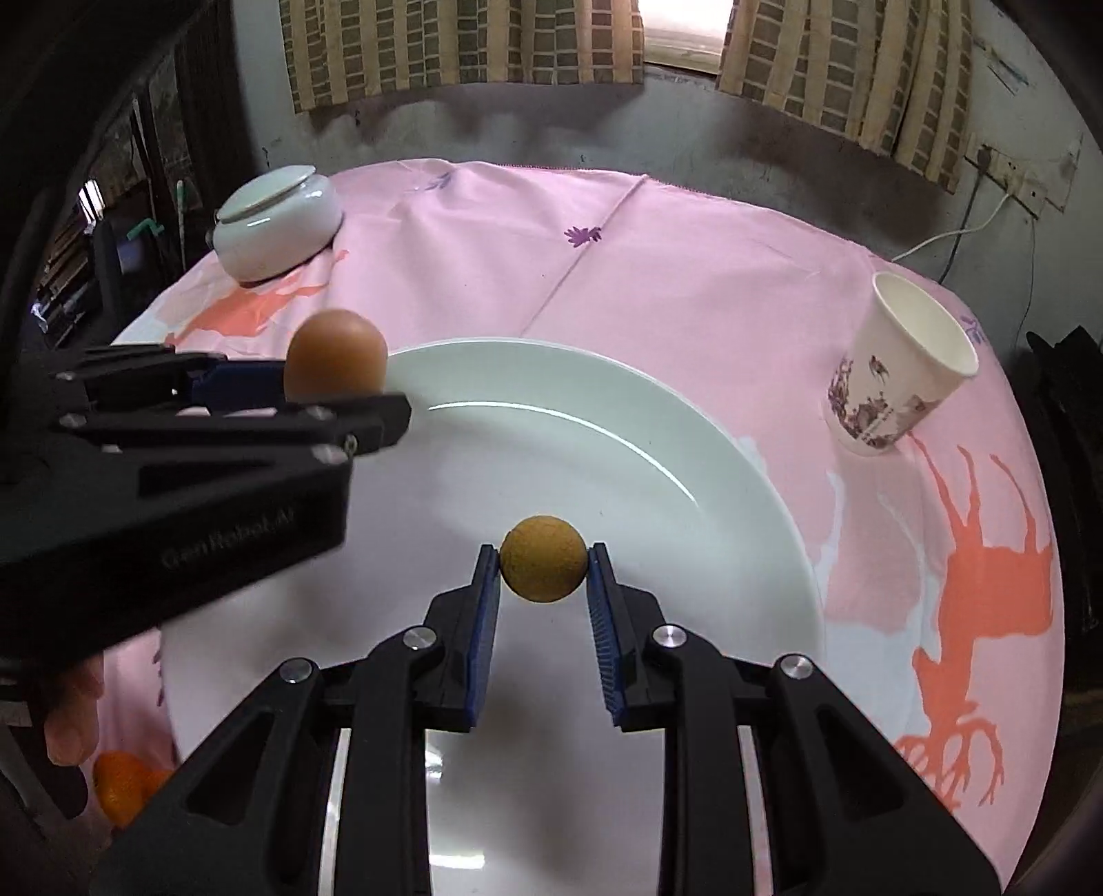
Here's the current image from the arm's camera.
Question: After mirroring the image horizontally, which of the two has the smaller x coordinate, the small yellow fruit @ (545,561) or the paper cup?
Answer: the paper cup

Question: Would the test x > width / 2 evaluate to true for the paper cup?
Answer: yes

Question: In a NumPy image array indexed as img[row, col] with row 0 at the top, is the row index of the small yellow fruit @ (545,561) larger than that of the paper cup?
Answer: yes

